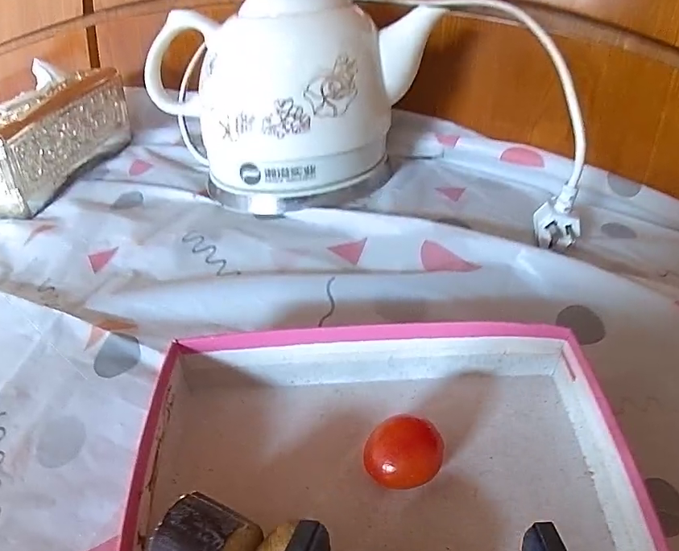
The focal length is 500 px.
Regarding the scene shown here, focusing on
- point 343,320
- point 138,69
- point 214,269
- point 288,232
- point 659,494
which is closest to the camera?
point 659,494

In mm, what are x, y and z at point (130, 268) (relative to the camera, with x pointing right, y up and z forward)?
(-140, 12, 315)

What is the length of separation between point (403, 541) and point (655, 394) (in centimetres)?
15.8

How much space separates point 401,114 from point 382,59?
11.5cm

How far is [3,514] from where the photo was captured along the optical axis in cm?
17.3

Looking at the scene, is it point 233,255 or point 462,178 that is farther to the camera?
point 462,178

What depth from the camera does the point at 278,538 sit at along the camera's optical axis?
0.137 m

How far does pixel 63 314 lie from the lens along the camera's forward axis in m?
0.276

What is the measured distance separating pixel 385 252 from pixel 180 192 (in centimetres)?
19.5

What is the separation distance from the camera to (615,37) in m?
0.327

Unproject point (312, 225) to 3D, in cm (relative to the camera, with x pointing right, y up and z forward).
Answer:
(-1.9, 3.4, 33.8)

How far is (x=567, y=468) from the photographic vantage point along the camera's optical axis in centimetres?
17.9

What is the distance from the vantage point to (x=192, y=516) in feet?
0.449

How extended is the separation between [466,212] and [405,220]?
6.9 centimetres

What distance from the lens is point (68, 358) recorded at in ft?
0.822

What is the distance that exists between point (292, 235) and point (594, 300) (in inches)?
7.65

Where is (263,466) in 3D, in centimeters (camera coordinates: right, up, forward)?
(-3.2, -7.5, 18.7)

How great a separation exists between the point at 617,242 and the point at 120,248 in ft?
1.194

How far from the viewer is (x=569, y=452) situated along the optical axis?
0.185m

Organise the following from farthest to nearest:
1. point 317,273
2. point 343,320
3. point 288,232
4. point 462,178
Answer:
point 462,178 > point 288,232 > point 317,273 > point 343,320

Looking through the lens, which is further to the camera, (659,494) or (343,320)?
(343,320)

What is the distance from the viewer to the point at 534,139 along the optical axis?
0.406m

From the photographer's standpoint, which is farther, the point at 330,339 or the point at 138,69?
the point at 138,69
